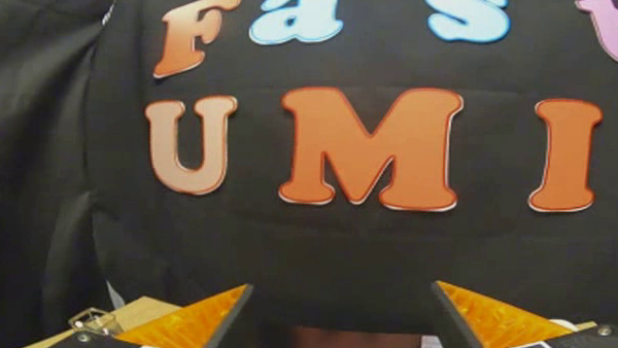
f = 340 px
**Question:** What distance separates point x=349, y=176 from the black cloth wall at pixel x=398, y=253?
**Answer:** 217 millimeters

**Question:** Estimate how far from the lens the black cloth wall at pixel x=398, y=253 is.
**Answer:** 684 millimeters

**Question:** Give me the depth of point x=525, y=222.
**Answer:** 591 millimeters

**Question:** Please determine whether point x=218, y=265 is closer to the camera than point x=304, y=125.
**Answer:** no

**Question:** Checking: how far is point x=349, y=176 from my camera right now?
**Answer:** 705 millimeters

